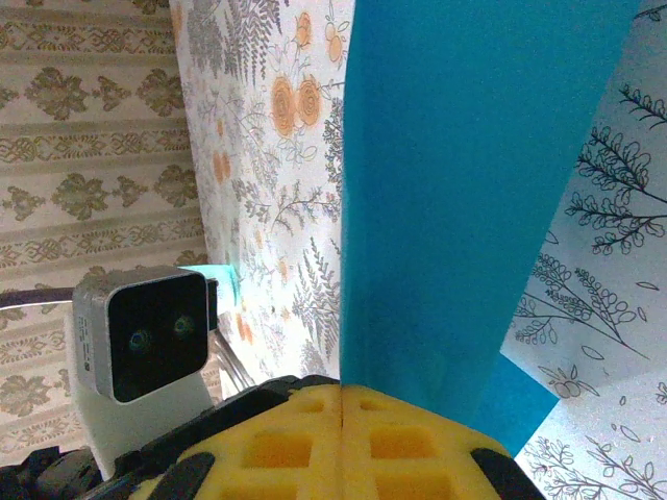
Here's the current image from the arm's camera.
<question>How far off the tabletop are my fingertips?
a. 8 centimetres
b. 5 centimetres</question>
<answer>a</answer>
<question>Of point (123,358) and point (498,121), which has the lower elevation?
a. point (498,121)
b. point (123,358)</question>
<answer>a</answer>
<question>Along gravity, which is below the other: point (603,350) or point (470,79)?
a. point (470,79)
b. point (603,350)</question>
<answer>b</answer>
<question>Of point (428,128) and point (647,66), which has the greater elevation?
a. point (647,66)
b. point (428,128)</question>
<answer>b</answer>
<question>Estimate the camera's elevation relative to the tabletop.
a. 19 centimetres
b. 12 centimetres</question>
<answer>b</answer>
